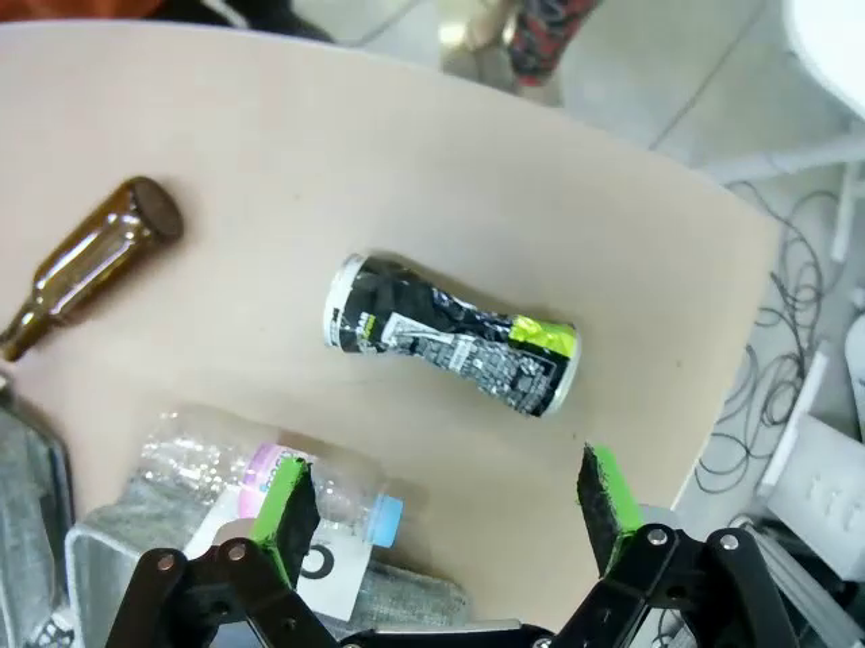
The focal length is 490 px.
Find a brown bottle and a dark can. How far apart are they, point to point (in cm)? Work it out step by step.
Brown bottle: pixel (139, 219), depth ≈ 24.5 cm
Dark can: pixel (383, 309), depth ≈ 24.2 cm
Difference across the image ≈ 15.6 cm
Depth difference = 24.5 - 24.2 = 0.3 cm
Straight-line distance = √(difference across the image² + depth difference²) = √(15.6² + 0.3²) = 15.6 cm
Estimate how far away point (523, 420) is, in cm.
30.3
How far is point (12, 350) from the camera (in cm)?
27.7
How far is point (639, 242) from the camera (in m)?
0.281
